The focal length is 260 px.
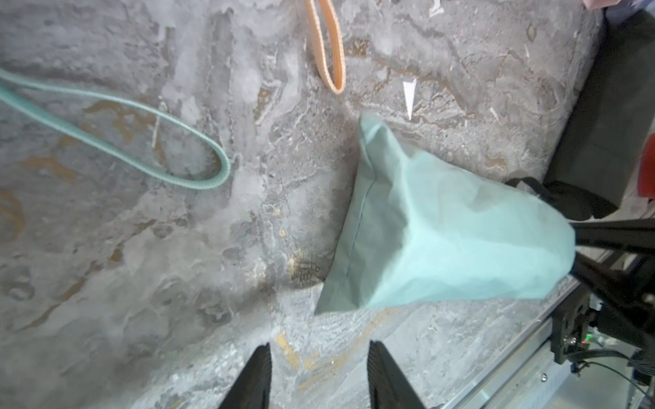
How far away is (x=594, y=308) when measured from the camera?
0.329 meters

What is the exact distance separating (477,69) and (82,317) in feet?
0.748

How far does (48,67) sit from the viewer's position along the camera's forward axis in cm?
7.1

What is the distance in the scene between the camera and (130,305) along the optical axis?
3.51 inches

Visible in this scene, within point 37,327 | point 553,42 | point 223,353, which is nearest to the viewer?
point 37,327

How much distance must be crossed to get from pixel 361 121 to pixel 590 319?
0.411m

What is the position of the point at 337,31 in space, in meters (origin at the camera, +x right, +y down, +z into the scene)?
(0.004, -0.064, 0.104)

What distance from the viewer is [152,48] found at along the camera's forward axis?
8.3 cm

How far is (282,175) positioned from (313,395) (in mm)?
111

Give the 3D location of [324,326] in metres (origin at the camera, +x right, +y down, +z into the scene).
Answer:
(-0.002, 0.059, 0.135)

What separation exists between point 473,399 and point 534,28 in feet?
0.938

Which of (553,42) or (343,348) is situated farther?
(553,42)

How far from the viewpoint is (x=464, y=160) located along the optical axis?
0.577 feet

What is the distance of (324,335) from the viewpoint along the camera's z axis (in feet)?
0.445

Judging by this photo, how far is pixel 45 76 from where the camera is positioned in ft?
0.234

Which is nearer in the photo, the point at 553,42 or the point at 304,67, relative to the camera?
the point at 304,67

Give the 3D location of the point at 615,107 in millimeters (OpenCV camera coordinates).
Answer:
(237, -75, 223)

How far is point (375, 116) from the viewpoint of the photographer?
0.436 ft

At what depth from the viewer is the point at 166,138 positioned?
0.088 metres

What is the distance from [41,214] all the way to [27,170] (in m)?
0.012

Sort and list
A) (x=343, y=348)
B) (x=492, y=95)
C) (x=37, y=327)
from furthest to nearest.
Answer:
(x=492, y=95)
(x=343, y=348)
(x=37, y=327)

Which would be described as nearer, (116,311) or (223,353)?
(116,311)

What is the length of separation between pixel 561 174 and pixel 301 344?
243 mm
